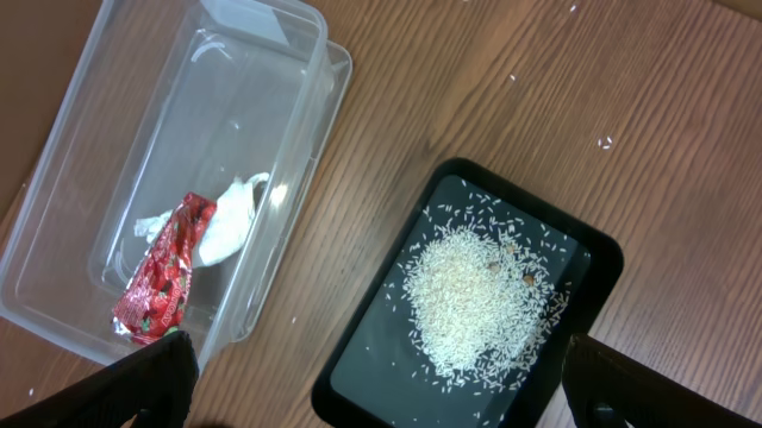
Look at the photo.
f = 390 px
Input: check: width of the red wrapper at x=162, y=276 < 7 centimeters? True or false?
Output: true
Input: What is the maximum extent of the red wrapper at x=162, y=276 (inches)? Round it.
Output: Approximately 5 inches.
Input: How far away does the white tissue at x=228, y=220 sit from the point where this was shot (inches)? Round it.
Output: About 14 inches.
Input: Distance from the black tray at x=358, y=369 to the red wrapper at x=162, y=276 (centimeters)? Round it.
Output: Roughly 20 centimeters in a straight line.
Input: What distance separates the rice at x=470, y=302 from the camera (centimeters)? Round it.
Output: Maybe 38 centimeters.
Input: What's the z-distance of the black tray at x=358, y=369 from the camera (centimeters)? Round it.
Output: That's 38 centimeters.
